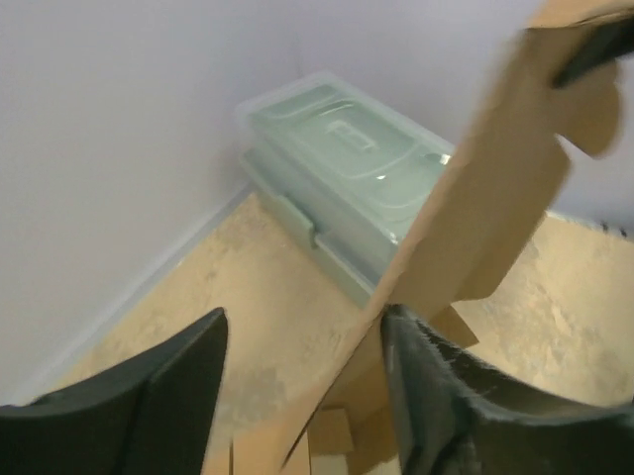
Identify whichever of the surface at (x=142, y=189) and the surface at (x=271, y=377) lies farther from the camera.
Answer: the surface at (x=142, y=189)
How far is the surface at (x=444, y=360) from me, looking through this camera? Use mm. No need to be exact.
Answer: about 93 millimetres
So how far away from us is the surface at (x=135, y=63) in this picture? Use mm. No need to be exact.
Answer: about 618 millimetres
The surface at (x=197, y=386) vs the surface at (x=309, y=248), which is nearer the lens?
Answer: the surface at (x=197, y=386)
What's the distance from my viewpoint to the surface at (x=628, y=392)? Use mm. No need to be exact.
Answer: about 531 millimetres
